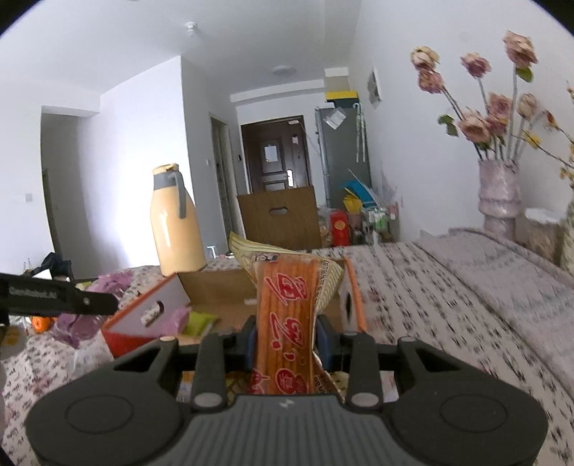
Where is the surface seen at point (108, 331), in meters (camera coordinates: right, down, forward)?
(-0.228, 0.092, 0.273)

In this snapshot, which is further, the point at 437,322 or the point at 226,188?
the point at 226,188

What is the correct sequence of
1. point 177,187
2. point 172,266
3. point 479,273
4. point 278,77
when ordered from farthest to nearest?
point 278,77 → point 172,266 → point 177,187 → point 479,273

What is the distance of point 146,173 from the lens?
2.709 meters

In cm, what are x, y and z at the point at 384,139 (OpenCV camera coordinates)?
(83.2, -104.2, 205.1)

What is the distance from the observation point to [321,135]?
2.873 meters

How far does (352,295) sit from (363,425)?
0.288 m

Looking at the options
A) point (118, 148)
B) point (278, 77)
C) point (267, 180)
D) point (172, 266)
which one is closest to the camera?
point (172, 266)

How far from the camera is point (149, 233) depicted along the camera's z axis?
293.4 centimetres

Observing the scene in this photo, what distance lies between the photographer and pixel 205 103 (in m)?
3.053

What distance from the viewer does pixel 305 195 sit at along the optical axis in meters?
1.316

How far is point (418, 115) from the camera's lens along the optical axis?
47.25 inches

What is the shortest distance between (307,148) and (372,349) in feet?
16.014

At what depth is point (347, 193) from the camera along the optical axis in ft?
9.782

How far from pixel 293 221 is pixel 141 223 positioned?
7.975 ft

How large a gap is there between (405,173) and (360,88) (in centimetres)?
160.7

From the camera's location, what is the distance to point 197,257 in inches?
28.33

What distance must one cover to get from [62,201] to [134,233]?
1.649m

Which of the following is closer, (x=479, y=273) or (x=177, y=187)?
(x=479, y=273)

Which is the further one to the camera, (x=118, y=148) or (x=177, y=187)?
(x=118, y=148)

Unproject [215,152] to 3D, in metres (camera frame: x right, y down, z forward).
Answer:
(-1.053, -1.528, 3.531)

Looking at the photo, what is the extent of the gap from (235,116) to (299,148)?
4.409 ft

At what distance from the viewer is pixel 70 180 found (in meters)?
2.841
